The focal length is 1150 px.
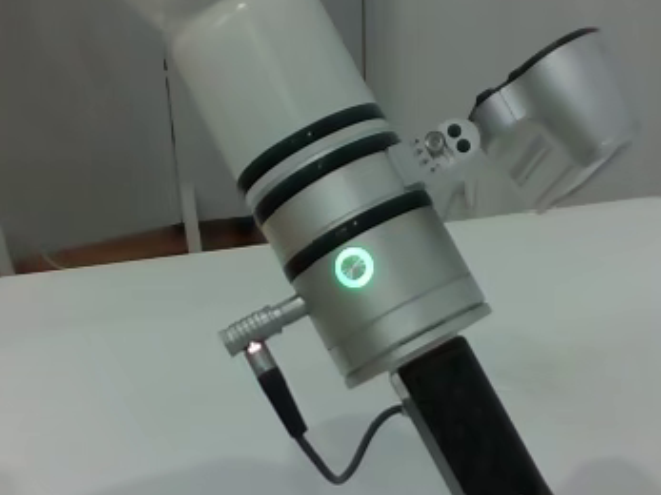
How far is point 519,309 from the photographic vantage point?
2.420 feet

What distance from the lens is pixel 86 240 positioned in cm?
204.8

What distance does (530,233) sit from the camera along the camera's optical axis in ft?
2.740

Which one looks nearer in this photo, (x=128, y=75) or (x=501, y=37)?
(x=501, y=37)

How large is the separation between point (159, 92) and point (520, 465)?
1658mm

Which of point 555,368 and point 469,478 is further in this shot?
point 555,368

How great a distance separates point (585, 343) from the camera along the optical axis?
70.3cm

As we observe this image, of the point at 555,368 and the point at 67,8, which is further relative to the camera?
the point at 67,8

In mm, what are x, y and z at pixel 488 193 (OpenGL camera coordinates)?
(210, 72, -1541)

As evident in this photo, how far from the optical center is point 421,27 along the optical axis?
158.9cm

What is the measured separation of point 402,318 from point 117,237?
5.746 ft

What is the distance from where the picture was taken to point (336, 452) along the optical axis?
604mm

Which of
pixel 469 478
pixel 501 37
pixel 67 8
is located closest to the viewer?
pixel 469 478

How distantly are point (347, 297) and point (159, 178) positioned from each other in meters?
1.708

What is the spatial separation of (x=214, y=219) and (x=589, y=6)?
1.177 meters

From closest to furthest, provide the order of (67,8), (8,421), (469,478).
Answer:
(469,478)
(8,421)
(67,8)

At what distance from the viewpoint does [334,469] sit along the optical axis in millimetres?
591

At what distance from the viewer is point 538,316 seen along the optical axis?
0.731 metres

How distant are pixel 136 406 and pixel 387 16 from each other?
3.947 ft

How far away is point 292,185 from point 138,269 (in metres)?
0.423

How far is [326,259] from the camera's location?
0.371m

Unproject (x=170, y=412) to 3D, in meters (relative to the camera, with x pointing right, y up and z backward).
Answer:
(-0.089, -0.091, -0.634)

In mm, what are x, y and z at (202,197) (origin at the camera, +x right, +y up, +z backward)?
(-231, 91, -2090)
